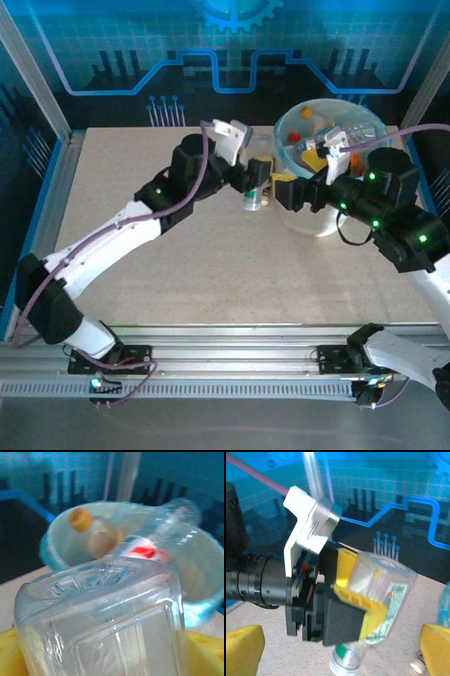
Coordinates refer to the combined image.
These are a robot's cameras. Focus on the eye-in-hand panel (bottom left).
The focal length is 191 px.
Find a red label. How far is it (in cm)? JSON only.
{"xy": [146, 552], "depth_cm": 25.0}
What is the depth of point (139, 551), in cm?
24.7
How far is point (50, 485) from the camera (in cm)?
51.0
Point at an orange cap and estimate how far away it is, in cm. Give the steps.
Position in the image: (80, 519)
Opposite edges: (70, 512), (89, 527)
Span in pixels = sqrt((89 - 70)^2 + (527 - 512)^2) = 24 px
Actual span ≈ 3.3 cm
Distance = focal length * actual span / span in pixels = 191 * 3.3 / 24 = 26.3 cm
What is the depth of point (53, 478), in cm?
50.5
